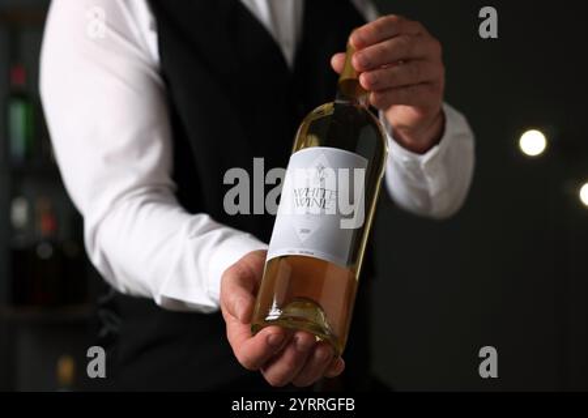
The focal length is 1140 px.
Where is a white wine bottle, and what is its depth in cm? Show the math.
Location: (323, 218)
Endpoints: (299, 328), (352, 48)
Apparent size = sqrt((352 - 299)**2 + (328 - 48)**2) = 285 px
True size ~ 23.7 cm
Depth = focal length * true size / apparent size = 1140 * 23.7 / 285 = 94.8 cm
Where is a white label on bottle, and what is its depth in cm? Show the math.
Location: (320, 205)
Endpoints: (303, 255), (339, 149)
Apparent size = sqrt((339 - 303)**2 + (255 - 149)**2) = 112 px
True size ~ 9.1 cm
Depth = focal length * true size / apparent size = 1140 * 9.1 / 112 = 92.6 cm
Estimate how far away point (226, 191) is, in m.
1.308
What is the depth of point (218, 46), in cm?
132.2
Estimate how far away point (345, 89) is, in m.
1.029
